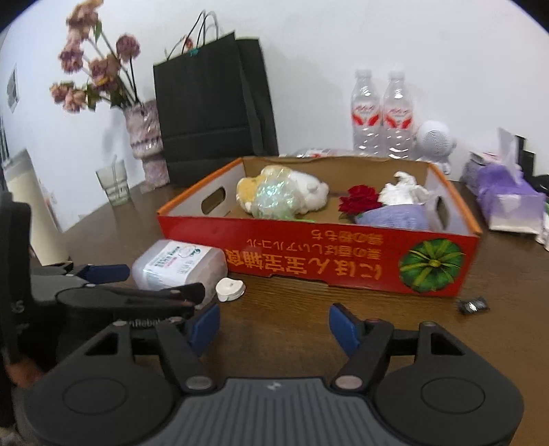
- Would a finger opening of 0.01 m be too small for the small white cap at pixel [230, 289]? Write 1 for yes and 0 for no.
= 1
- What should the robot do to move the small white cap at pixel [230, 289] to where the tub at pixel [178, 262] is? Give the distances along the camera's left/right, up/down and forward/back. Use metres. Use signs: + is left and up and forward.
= 0.050, 0.027, -0.010
